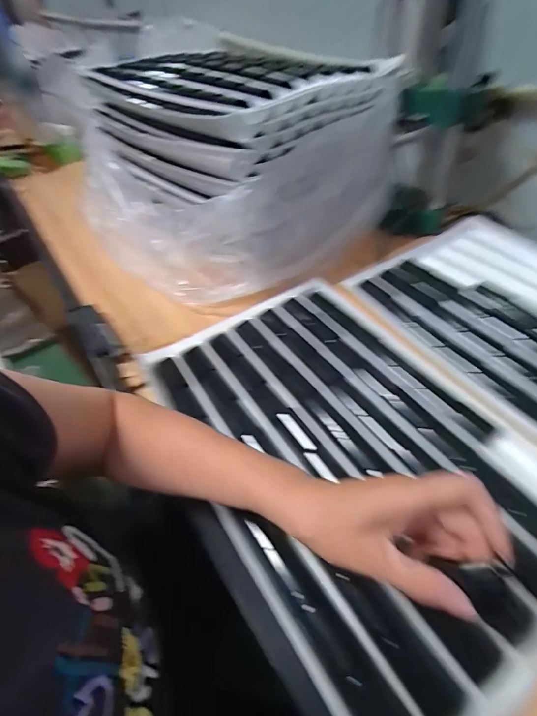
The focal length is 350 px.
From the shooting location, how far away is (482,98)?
601 mm

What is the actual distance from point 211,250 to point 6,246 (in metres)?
0.835

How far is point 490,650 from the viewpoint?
0.287m

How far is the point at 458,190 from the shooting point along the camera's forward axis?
719 mm

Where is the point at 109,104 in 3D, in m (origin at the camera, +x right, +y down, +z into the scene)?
(-0.297, -0.474, 0.660)

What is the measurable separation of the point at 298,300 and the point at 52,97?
3.616 feet

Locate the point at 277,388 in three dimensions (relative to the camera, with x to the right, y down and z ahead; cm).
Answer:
(1.2, 4.1, 47.6)

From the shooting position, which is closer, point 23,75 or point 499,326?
point 499,326

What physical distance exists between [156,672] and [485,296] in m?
0.621

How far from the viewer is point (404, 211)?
2.284ft

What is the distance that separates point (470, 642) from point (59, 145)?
144.6 cm

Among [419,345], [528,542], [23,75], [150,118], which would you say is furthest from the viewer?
[23,75]

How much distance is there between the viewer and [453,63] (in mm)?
571

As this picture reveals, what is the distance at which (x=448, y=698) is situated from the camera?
27.5cm

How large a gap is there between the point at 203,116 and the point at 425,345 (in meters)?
0.431

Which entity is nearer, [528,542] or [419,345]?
[528,542]

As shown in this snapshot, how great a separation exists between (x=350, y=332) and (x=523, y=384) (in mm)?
229

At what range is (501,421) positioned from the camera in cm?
42.4

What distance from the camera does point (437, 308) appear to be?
0.553m

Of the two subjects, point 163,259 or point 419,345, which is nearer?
point 419,345

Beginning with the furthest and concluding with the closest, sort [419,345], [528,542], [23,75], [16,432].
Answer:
[23,75] → [419,345] → [528,542] → [16,432]

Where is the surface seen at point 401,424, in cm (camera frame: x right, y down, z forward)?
(16.5, 8.3, 43.9)

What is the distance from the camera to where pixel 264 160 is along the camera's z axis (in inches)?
19.69
